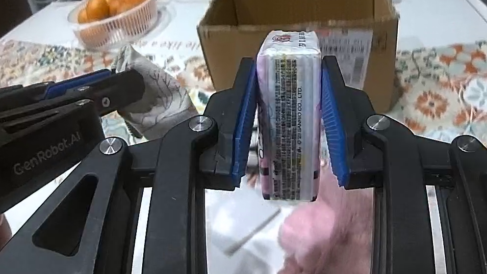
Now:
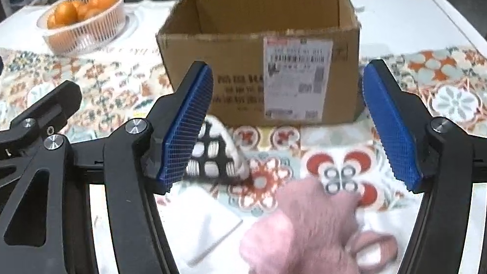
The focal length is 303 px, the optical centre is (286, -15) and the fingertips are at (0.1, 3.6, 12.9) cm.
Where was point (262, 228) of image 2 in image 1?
[303, 215]
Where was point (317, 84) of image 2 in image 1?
[356, 74]
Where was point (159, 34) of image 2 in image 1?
[200, 26]
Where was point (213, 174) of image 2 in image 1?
[252, 163]
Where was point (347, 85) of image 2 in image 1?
[385, 75]
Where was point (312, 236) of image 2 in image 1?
[353, 222]
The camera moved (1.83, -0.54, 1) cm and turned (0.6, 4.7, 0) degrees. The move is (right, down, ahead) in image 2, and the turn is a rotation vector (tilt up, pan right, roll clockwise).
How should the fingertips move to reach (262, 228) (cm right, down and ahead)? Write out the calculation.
In image 1: (303, 215)
Lens distortion: too large to triangulate
Depth by eye ≈ 18.2 cm
Right of the camera ≈ -1.9 cm
Down from the camera ≈ 19.1 cm
Offset = (right, down, depth) - fingertips = (-1.9, 19.1, 18.2) - (0.1, 3.6, 12.9) = (-2.0, 15.5, 5.3) cm
Would closing now pinch that exact spot? no
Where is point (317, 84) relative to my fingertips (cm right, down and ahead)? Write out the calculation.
In image 1: (356, 74)
Lens distortion: too large to triangulate
Depth by eye ≈ 33.4 cm
Right of the camera ≈ 3.5 cm
Down from the camera ≈ 11.3 cm
Offset = (right, down, depth) - fingertips = (3.5, 11.3, 33.4) - (0.1, 3.6, 12.9) = (3.4, 7.7, 20.5) cm
Would closing now pinch that exact spot? no
